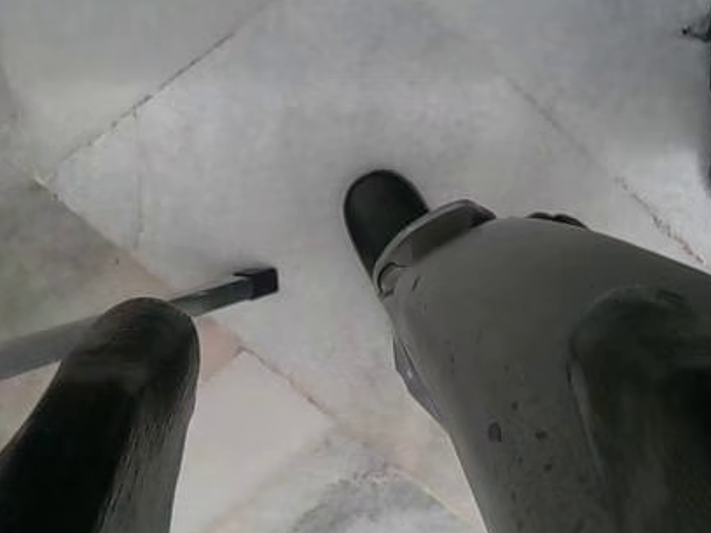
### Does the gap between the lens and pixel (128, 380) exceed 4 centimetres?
yes

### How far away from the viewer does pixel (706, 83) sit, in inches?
around 22.1 inches

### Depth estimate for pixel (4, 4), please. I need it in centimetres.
around 53.3 centimetres

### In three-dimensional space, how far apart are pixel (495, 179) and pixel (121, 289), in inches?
around 12.9 inches

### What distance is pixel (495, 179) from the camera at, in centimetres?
around 57.6 centimetres

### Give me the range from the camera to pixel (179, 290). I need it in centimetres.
around 59.1 centimetres

